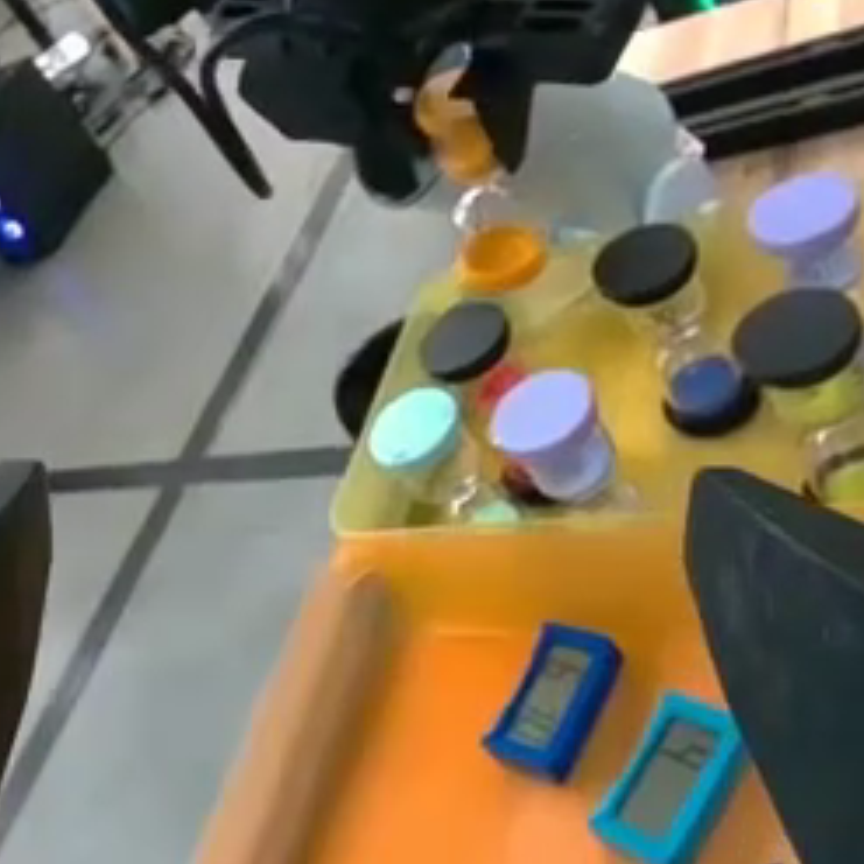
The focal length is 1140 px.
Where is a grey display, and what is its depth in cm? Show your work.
Position in the image: (687, 743)
Edges: (638, 826), (697, 727)
Apparent size = √((697 - 638)² + (826 - 727)²) = 115 px
Actual size ≈ 4.3 cm
Distance from the camera = focal length · actual size / apparent size = 1140 · 4.3 / 115 = 42.6 cm
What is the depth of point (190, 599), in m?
2.05
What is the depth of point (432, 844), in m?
0.46
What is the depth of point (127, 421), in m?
2.66
